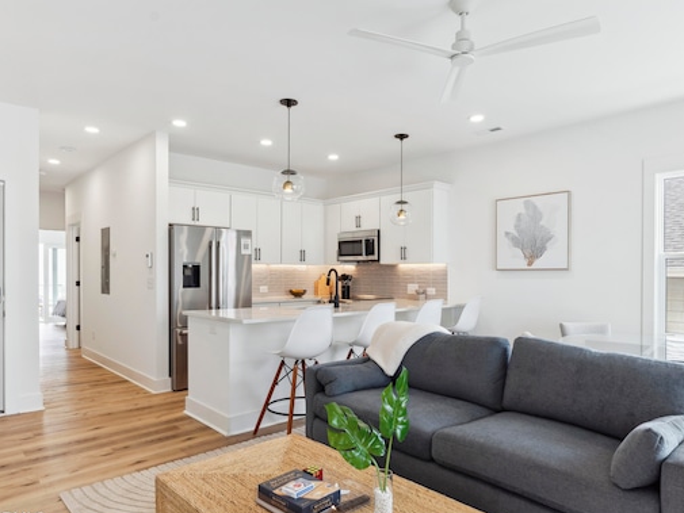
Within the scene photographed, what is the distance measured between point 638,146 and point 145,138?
4.94m

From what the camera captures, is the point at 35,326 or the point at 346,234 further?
the point at 346,234

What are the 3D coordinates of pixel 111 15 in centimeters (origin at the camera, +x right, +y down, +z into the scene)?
(-131, -138, 278)

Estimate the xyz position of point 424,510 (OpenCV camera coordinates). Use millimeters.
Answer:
(286, 878, 1643)

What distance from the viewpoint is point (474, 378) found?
2.89 m

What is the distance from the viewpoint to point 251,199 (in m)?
6.45

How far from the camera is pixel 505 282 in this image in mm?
5286

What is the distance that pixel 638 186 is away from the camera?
424cm

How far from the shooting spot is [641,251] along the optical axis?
4.22 metres

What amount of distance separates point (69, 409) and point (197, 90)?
3104 mm

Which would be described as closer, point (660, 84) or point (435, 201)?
point (660, 84)

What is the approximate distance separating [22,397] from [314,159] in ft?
13.5

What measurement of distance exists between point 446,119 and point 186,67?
244 cm

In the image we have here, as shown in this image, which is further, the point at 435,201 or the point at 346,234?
the point at 346,234

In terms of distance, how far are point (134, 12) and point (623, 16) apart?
278 centimetres

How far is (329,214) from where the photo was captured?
24.0 feet

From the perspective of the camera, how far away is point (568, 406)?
96.2 inches

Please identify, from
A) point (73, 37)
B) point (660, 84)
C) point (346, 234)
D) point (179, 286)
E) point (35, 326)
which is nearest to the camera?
point (73, 37)

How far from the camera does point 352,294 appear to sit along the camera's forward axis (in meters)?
7.30

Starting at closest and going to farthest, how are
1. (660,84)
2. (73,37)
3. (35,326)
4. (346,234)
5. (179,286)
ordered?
(73,37)
(660,84)
(35,326)
(179,286)
(346,234)

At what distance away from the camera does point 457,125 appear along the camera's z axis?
4.82 m

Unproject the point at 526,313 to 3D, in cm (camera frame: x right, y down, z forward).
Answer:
(199, 61, 509)

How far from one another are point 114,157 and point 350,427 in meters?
5.74
